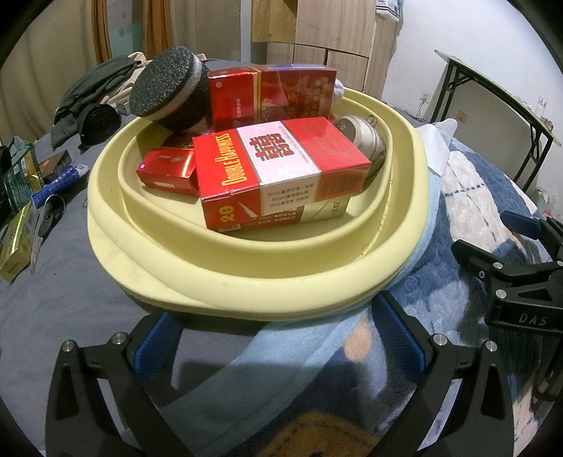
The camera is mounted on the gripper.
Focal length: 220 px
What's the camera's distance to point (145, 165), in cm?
Measured from the camera, point (145, 165) is 11.9 cm away.

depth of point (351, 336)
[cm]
Point (351, 336) sits 9.1 cm from the camera.

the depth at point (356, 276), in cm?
Point (356, 276) has a depth from the camera of 6.9 cm.

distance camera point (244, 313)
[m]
Point (244, 313) sits 0.067 m from the camera.

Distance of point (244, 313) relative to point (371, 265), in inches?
Point (371, 265) and point (244, 313) are 1.8 in apart.

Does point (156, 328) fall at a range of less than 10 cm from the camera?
yep

